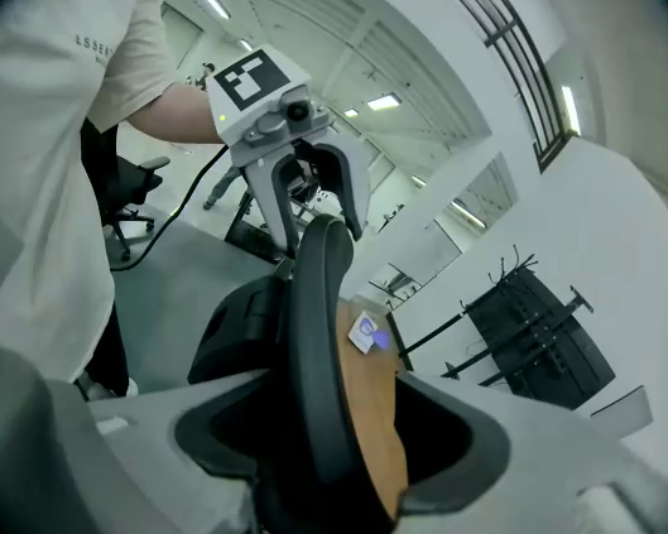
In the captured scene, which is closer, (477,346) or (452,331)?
(477,346)

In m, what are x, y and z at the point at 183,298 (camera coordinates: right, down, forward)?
(-0.978, 0.198, 1.050)

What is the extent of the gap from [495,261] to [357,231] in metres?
2.20

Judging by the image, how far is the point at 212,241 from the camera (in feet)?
5.00

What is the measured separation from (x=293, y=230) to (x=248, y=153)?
3.36 inches

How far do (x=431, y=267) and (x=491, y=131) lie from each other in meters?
2.06

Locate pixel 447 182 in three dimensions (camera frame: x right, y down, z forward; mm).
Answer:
(1039, -787, 1522)

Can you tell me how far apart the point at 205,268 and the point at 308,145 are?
1.50m

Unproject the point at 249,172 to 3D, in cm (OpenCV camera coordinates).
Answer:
(-7.8, -8.8, 16.0)

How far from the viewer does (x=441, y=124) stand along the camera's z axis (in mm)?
2142

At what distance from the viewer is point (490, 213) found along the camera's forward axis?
10.175 feet

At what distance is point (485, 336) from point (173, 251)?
2517 mm

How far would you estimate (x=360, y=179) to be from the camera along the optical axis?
0.16m

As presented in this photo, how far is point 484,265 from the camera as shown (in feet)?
5.62

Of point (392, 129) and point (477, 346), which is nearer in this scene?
point (477, 346)

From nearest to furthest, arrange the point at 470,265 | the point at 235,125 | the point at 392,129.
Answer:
the point at 235,125 → the point at 470,265 → the point at 392,129

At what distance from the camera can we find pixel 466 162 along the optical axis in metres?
1.39

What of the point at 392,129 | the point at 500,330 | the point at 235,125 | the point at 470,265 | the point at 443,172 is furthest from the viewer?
the point at 392,129

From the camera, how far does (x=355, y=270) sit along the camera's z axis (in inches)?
83.44

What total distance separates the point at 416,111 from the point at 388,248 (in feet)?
7.72

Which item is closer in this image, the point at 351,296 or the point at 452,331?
the point at 452,331

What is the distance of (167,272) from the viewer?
3.493ft

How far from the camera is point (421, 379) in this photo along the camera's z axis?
0.06 meters
